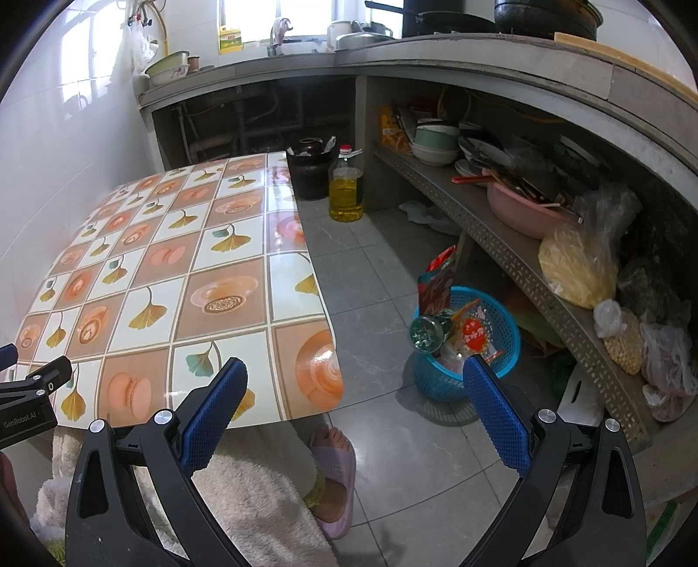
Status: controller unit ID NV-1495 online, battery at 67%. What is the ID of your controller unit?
NV-1495
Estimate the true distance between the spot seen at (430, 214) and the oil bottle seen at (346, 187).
approx. 407 millimetres
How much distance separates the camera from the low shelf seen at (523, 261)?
approx. 473 millimetres
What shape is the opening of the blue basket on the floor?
Round
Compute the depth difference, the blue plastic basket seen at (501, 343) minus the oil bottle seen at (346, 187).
approx. -563 millimetres
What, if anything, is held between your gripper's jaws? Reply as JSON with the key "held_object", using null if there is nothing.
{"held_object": null}
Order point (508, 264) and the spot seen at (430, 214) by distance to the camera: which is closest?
point (508, 264)
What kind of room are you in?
A kitchen
